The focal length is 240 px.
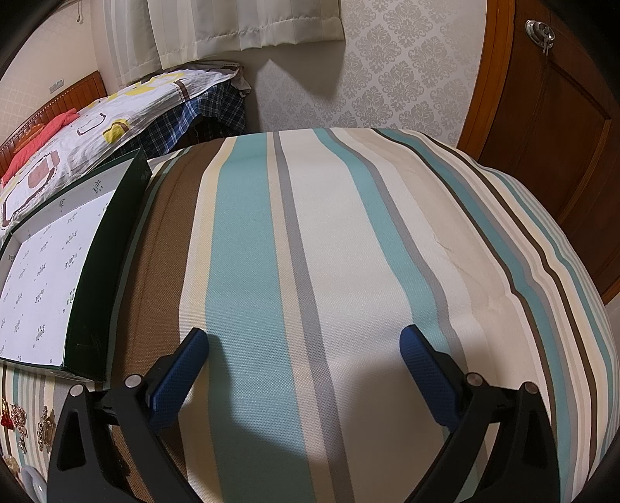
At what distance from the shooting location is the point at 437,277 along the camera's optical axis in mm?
129

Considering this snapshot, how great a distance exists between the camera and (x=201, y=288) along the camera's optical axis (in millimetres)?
128

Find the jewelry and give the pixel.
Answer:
(19, 423)

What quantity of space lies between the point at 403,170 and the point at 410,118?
44.1cm

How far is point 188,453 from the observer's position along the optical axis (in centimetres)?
7.6

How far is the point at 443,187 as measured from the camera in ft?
0.604

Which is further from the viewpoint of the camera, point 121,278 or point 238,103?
point 238,103

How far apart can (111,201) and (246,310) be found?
0.441ft

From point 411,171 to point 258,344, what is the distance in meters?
0.198

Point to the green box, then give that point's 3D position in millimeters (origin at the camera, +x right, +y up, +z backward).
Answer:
(104, 279), at (-130, -9, -116)

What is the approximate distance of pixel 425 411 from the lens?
0.286 feet

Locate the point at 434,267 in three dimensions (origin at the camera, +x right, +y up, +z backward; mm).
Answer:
(83, -1, -134)

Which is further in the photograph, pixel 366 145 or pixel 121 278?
pixel 366 145

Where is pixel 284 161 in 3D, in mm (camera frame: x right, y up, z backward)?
(-17, 94, -199)

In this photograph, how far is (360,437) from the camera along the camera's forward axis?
84 millimetres

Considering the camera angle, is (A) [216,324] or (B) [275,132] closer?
(A) [216,324]

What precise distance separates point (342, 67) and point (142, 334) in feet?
2.273

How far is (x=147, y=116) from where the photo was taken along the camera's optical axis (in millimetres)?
469

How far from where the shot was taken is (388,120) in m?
0.515
